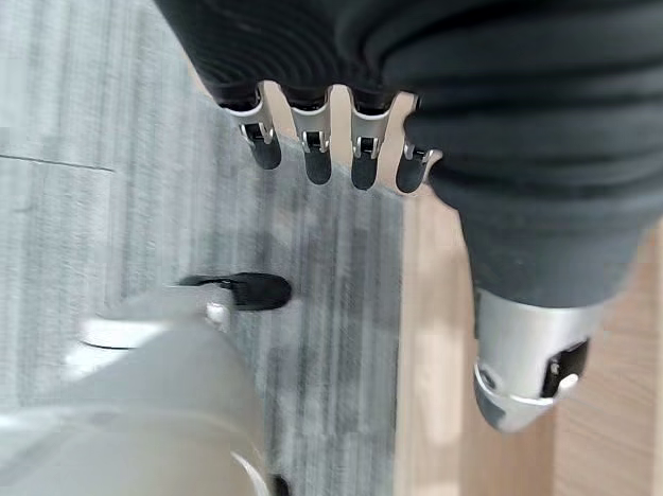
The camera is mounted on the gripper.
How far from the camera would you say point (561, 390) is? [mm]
Approximately 80mm
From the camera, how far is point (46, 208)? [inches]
Approximately 19.7in
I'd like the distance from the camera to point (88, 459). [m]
Approximately 0.090m
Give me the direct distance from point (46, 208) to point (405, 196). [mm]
Approximately 587mm
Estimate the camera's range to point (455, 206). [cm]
Approximately 7.0cm
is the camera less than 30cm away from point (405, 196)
Nope
